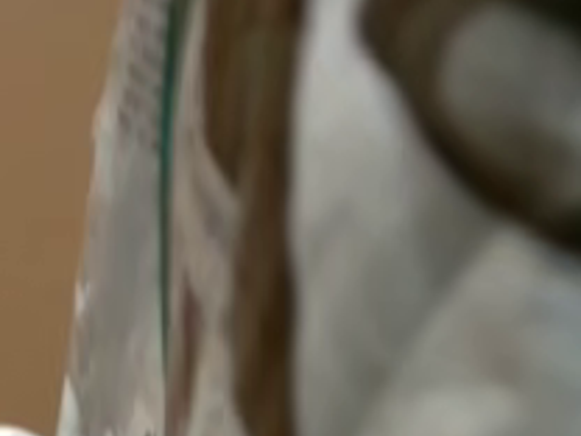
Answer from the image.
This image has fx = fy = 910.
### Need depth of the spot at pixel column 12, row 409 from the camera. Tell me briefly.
Roughly 436 millimetres from the viewpoint.

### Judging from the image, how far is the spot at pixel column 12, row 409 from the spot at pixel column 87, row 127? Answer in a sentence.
I get 149 millimetres.

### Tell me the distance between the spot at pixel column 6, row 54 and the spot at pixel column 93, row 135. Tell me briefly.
53 millimetres or so.

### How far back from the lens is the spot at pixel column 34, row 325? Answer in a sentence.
It's roughly 422 millimetres from the lens.

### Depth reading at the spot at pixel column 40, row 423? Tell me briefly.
About 435 millimetres from the camera.

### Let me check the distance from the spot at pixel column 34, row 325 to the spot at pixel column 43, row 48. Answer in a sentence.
It's about 130 millimetres.

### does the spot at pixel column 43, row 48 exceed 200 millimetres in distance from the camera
yes

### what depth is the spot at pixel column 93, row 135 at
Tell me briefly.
391 millimetres or so.

